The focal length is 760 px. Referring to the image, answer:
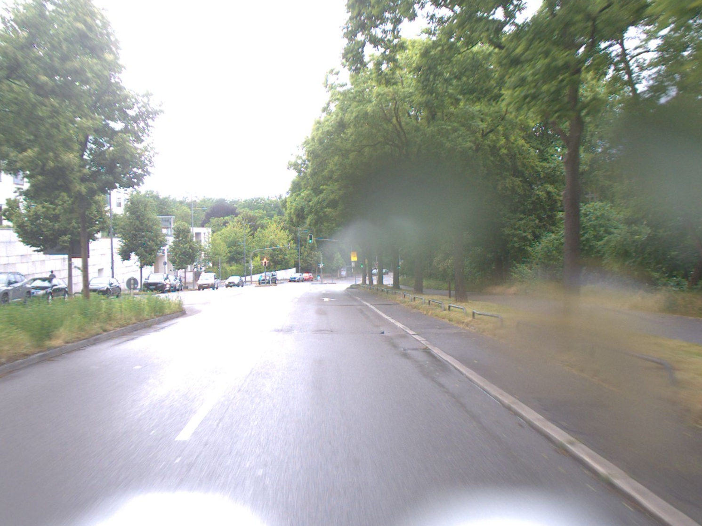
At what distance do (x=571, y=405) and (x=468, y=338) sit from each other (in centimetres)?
777

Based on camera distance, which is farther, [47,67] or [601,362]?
[47,67]

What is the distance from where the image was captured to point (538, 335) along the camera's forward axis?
1382 cm

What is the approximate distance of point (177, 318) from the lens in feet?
77.1

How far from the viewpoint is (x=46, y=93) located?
1081cm

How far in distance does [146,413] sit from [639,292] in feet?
64.1

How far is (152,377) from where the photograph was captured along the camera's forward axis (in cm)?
1076

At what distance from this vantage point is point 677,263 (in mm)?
24521

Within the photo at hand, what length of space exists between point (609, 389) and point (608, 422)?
75.0 inches

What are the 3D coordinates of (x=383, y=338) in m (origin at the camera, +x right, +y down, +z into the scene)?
(0.72, 1.60, 16.95)

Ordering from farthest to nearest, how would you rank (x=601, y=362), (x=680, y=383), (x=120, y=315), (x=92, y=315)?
(x=120, y=315)
(x=92, y=315)
(x=601, y=362)
(x=680, y=383)

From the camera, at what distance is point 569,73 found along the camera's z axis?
932 cm

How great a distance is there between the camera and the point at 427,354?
44.7 ft

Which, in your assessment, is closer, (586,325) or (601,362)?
(601,362)

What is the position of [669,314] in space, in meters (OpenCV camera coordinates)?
(8.25, 1.28, 19.94)

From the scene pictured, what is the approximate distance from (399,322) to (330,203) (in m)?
22.9

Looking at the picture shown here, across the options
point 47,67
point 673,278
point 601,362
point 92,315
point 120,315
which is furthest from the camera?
point 673,278

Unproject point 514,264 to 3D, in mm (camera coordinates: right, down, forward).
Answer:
(8284, 76, 38839)

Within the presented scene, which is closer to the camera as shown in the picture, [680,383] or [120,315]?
[680,383]

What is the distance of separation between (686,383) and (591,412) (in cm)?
134

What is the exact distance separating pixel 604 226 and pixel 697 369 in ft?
70.1

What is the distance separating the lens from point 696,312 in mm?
18792

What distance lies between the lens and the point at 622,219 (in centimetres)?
2433
